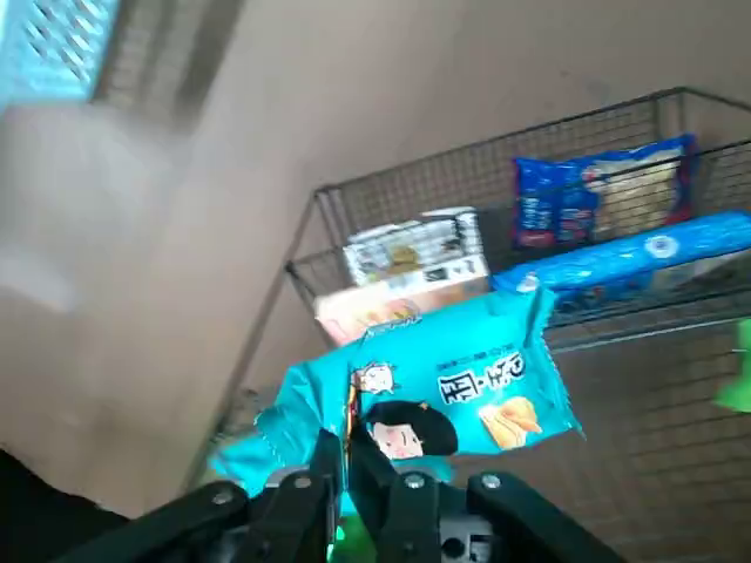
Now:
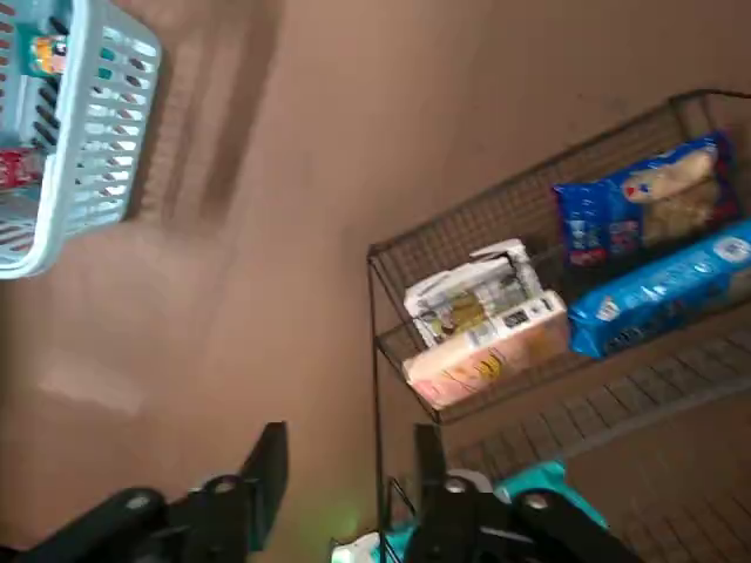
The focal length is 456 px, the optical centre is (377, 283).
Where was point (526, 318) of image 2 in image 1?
[446, 276]
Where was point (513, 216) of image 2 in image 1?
[473, 183]
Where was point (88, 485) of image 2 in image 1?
[6, 374]
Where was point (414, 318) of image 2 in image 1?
[352, 263]
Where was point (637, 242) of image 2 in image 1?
[587, 232]
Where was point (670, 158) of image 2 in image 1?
[637, 154]
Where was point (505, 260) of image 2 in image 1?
[451, 223]
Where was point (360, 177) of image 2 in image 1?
[328, 112]
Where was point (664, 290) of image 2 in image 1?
[587, 274]
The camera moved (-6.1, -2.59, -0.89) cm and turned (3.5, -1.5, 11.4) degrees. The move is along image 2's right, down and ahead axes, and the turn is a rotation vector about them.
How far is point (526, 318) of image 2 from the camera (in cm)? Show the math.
Match in image 1: (446, 276)
Lens distortion: small
Corrected for the turn = (446, 276) rotated by (-3.5, 1.5, -11.4) degrees = (458, 289)
Disparity in x = 458 - 526 = -68 px
Pixels from centre = 458 - 377 = 81 px
Depth = (focal length * move right - pixels from centre * move ahead) / disparity = (456 * (-6.1) - 81 * (-0.89)) / (-68) = (-2781.6 - (-72.09)) / (-68) = -2709.51 / (-68) = 39.8 cm
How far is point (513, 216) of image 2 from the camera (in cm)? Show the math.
Match in image 1: (473, 183)
Lens distortion: small
Corrected for the turn = (473, 183) rotated by (-3.5, 1.5, -11.4) degrees = (465, 193)
Disparity in x = 465 - 513 = -48 px
Pixels from centre = 465 - 377 = 88 px
Depth = (focal length * move right - pixels from centre * move ahead) / disparity = (456 * (-6.1) - 88 * (-0.89)) / (-48) = (-2781.6 - (-78.32)) / (-48) = -2703.28 / (-48) = 56.3 cm
